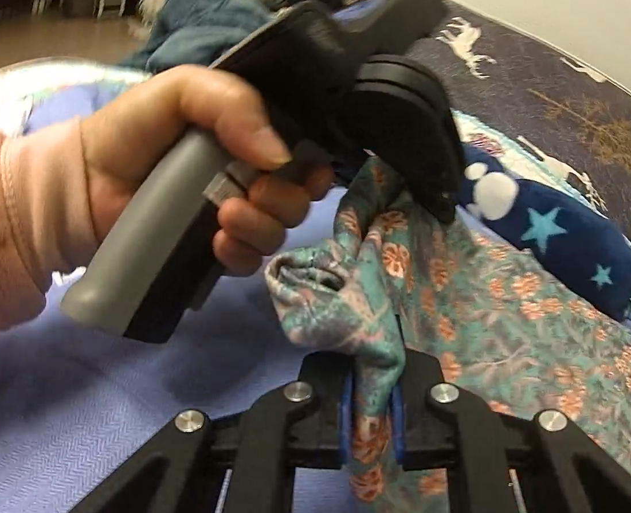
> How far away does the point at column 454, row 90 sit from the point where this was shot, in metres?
The z-distance from the camera to the point at column 454, row 90 is 0.929 m.
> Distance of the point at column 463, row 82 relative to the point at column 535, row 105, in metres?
Measured point to point, the point at column 535, row 105 and the point at column 463, row 82 are 0.248 m apart.
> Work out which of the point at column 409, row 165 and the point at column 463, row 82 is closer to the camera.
Out of the point at column 409, row 165 and the point at column 463, row 82, closest to the camera is the point at column 409, row 165.
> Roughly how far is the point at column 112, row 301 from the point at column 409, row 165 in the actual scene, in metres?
A string stretched from the point at column 112, row 301 to the point at column 409, row 165 would measure 0.132 m.
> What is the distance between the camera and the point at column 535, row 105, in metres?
The camera sees the point at column 535, row 105 at a depth of 0.876 m.
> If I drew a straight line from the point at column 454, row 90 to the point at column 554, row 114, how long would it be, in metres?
The point at column 454, row 90 and the point at column 554, row 114 sit about 0.337 m from each other.
